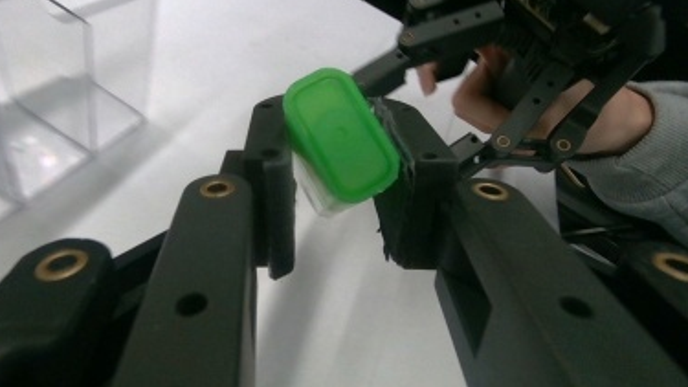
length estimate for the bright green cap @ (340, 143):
2.9 cm
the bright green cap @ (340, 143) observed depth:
8.4 cm
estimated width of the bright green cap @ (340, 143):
1.7 cm
